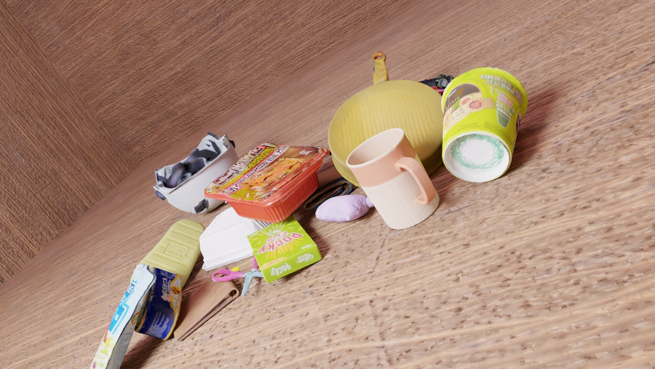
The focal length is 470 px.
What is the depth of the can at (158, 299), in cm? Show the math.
Edges: (172, 272), (153, 336)
True span ≈ 10.8 cm
Apparent span = √((172 - 153)² + (336 - 272)²) = 67 px
Distance from the camera = focal length × true span / apparent span = 470 × 10.8 / 67 = 75.8 cm
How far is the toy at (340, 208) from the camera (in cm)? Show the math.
Edges: (315, 212), (373, 205)
True span ≈ 8.8 cm
Apparent span = √((373 - 315)² + (212 - 205)²) = 58 px
Distance from the camera = focal length × true span / apparent span = 470 × 8.8 / 58 = 71.3 cm
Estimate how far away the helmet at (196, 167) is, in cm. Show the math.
Edges: (158, 197), (234, 142)
True span ≈ 23.9 cm
Apparent span = √((234 - 158)² + (197 - 142)²) = 94 px
Distance from the camera = focal length × true span / apparent span = 470 × 23.9 / 94 = 119.5 cm
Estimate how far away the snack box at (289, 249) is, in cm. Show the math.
Edges: (256, 260), (309, 236)
True span ≈ 9.0 cm
Apparent span = √((309 - 256)² + (260 - 236)²) = 58 px
Distance from the camera = focal length × true span / apparent span = 470 × 9.0 / 58 = 72.9 cm
